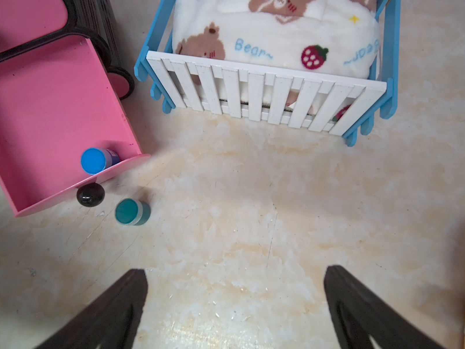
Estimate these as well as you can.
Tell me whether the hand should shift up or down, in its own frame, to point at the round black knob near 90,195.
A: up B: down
B
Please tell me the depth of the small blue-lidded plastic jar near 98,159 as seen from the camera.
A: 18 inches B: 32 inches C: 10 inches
C
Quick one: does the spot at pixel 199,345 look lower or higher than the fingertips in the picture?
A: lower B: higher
A
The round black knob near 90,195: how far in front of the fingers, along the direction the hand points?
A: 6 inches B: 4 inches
A
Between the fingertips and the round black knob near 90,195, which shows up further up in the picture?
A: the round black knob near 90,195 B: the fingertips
A
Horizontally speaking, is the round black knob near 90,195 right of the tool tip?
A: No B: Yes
A
